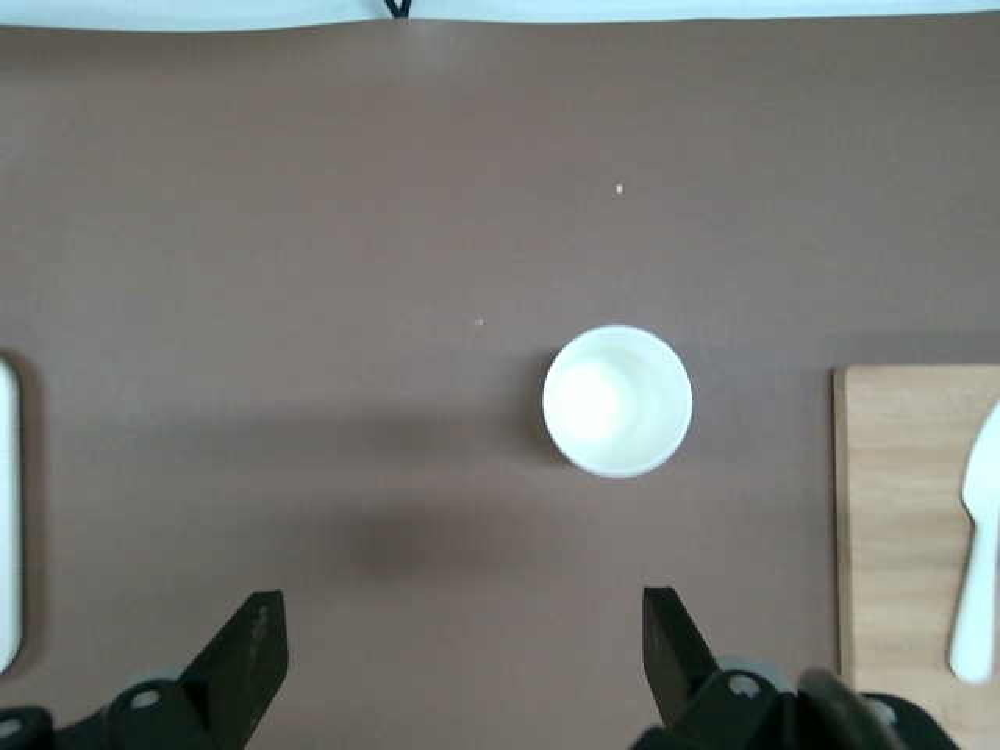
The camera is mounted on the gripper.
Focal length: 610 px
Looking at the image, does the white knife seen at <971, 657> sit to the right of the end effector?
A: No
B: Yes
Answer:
B
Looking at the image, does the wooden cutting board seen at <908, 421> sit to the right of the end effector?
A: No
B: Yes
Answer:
B
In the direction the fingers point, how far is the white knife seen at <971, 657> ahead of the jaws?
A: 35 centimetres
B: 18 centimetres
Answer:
B
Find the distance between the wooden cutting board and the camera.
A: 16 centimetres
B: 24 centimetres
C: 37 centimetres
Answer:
C
